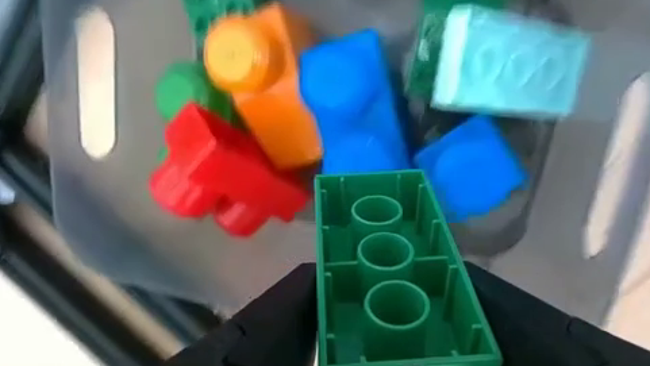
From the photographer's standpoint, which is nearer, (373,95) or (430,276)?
(430,276)

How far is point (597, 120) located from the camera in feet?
0.60

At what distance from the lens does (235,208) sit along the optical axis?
0.17 metres

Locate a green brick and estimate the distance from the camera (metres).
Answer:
(395, 296), 0.088 metres

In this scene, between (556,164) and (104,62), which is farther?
(104,62)

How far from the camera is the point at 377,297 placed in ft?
0.29

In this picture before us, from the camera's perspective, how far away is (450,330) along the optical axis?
0.09m

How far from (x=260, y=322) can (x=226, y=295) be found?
182mm

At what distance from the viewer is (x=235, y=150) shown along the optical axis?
15.7cm

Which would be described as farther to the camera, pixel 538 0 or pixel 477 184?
pixel 538 0

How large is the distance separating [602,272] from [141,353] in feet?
0.84

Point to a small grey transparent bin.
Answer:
[608, 101]

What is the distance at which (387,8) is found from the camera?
195 mm

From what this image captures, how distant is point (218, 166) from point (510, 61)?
0.10m

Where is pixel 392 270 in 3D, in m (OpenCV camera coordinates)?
(0.014, 0.018, 0.089)

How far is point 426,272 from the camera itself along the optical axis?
0.305 feet

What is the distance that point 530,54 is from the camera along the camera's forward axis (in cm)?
14.1

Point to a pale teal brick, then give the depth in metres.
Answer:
[510, 62], 0.137 metres

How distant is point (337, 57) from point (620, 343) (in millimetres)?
115

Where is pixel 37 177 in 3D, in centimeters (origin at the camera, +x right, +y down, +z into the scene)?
(-16.2, -0.3, 25.1)

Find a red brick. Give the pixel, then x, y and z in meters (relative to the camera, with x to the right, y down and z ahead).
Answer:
(219, 178), at (-0.038, -0.001, 0.159)

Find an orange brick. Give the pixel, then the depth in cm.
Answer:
(266, 81), 15.7 cm
